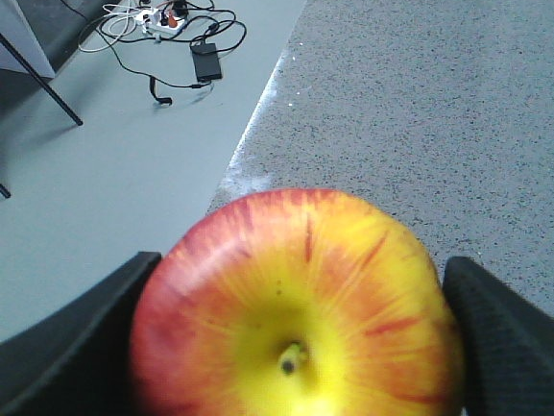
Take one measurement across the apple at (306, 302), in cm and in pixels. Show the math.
True size ≈ 6.3 cm
Edge pixels: (138, 302), (445, 302)
Size in the image = 445 − 138 = 307 px
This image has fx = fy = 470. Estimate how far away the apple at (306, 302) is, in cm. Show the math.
Depth = focal length × true size ÷ size in the image = 470 × 6.3 ÷ 307 = 9.6 cm
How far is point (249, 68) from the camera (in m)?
1.947
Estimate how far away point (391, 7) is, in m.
0.706
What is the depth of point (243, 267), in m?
0.096
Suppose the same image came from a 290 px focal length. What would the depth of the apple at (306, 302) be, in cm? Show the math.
Depth = focal length × true size ÷ size in the image = 290 × 6.3 ÷ 307 = 6.0 cm
